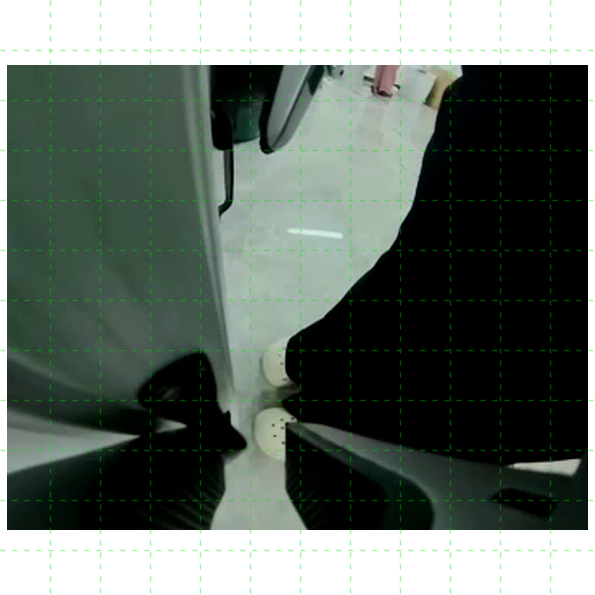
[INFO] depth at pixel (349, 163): 53.0 inches
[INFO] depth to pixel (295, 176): 45.8 inches
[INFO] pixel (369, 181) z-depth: 50.5 inches
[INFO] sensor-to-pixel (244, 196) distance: 39.9 inches
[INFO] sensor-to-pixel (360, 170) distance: 52.4 inches
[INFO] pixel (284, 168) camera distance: 46.9 inches
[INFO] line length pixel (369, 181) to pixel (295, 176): 16.9 inches
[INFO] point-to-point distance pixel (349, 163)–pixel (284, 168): 16.6 inches
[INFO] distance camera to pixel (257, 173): 44.4 inches
